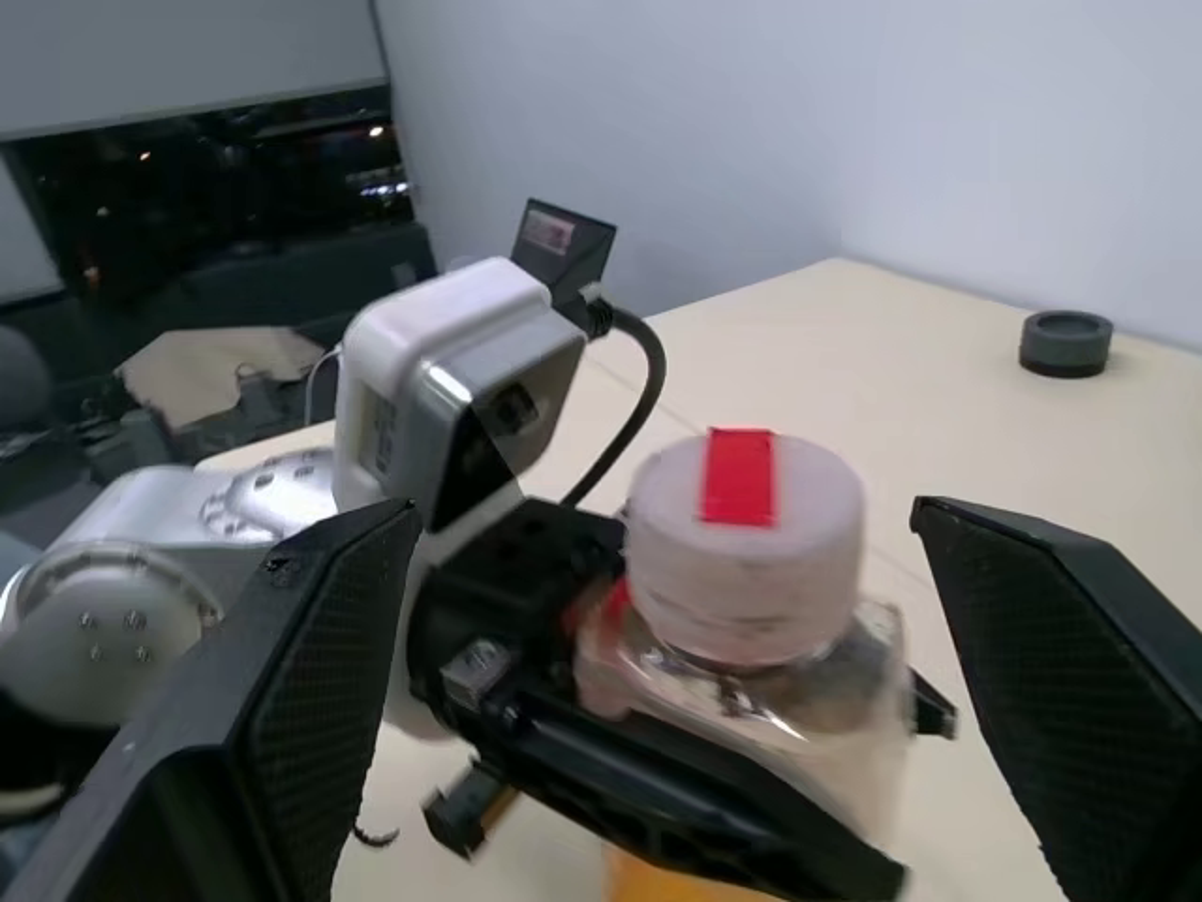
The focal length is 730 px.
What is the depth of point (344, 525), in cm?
8.6
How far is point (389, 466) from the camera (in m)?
0.140
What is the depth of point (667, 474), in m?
0.130
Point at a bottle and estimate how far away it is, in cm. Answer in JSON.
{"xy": [740, 637], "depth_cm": 11.1}
